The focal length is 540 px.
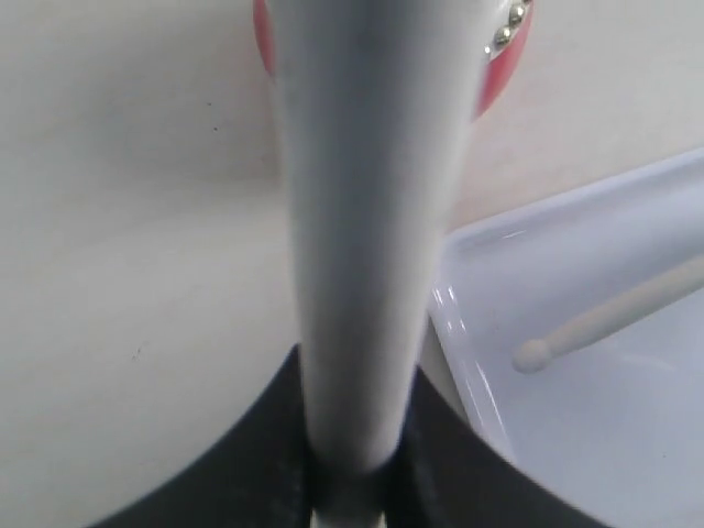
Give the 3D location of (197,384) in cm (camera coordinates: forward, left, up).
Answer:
(30.5, 8.5, -8.1)

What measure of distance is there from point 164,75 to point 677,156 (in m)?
0.318

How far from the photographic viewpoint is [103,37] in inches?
13.67

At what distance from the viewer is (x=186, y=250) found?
0.320 metres

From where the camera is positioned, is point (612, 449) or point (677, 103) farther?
point (677, 103)

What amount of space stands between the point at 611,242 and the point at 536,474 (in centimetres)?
13.8

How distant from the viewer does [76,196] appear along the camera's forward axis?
32.6cm

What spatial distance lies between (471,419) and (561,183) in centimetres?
14.9

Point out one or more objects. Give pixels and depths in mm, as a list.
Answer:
- drum (499, 67): 252 mm
- tray (616, 417): 301 mm

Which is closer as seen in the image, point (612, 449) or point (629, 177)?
point (612, 449)

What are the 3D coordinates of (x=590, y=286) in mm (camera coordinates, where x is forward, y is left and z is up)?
(315, -139, -27)

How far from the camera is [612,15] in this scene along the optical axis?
1.152 feet

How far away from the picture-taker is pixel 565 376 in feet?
0.999

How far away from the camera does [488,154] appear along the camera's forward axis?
33.2cm

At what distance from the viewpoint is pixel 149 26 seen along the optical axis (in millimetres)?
349

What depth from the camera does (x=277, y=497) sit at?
0.208 ft

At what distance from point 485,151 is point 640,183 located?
0.093 metres
